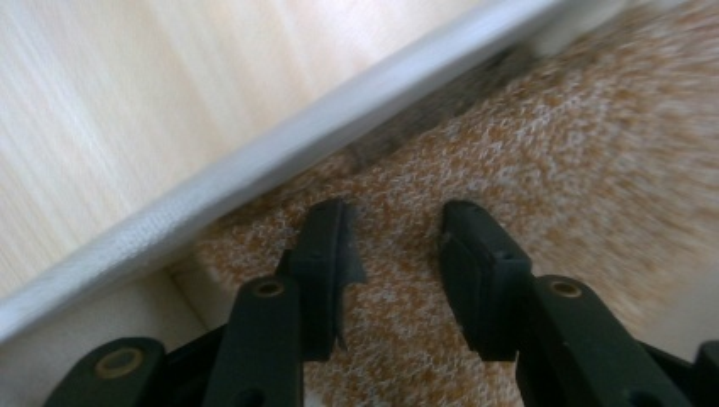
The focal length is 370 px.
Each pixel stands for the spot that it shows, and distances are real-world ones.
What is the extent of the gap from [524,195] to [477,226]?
12 millimetres

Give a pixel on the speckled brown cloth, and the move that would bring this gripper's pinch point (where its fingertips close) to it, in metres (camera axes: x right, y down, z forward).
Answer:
(594,160), offset (0.043, -0.016, -0.032)

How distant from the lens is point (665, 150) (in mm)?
80

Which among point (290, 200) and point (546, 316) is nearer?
point (546, 316)

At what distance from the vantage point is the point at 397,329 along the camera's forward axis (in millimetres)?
91

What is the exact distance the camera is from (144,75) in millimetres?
147

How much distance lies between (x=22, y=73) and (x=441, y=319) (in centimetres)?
18.1

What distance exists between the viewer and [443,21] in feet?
0.49

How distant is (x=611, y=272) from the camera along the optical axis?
0.08m

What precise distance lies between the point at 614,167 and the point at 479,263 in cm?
4.3

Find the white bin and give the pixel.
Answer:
(255, 178)

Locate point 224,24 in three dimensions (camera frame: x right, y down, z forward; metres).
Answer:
(-0.053, -0.071, 0.146)

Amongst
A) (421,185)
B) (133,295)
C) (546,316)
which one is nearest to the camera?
(546,316)

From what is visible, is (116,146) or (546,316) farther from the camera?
(116,146)

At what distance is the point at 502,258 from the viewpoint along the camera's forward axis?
0.227ft

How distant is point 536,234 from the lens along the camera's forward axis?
0.08 metres

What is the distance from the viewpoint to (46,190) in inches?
5.96

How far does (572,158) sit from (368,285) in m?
0.05

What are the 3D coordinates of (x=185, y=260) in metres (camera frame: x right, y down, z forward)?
(-0.070, 0.023, 0.148)
